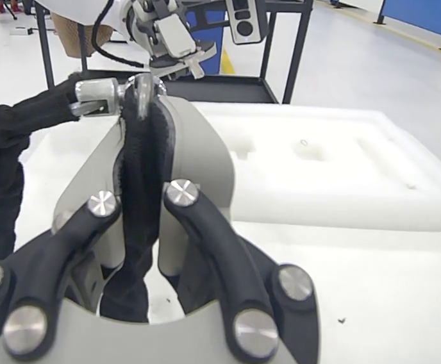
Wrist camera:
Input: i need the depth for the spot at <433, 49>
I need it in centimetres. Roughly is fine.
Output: 362 centimetres
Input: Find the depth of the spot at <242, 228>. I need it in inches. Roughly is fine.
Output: 14 inches
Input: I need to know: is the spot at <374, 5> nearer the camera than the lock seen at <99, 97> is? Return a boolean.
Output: false
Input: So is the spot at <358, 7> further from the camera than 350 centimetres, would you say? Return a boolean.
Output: true
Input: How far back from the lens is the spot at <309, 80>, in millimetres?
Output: 2434 millimetres
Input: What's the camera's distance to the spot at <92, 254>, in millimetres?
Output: 78 millimetres
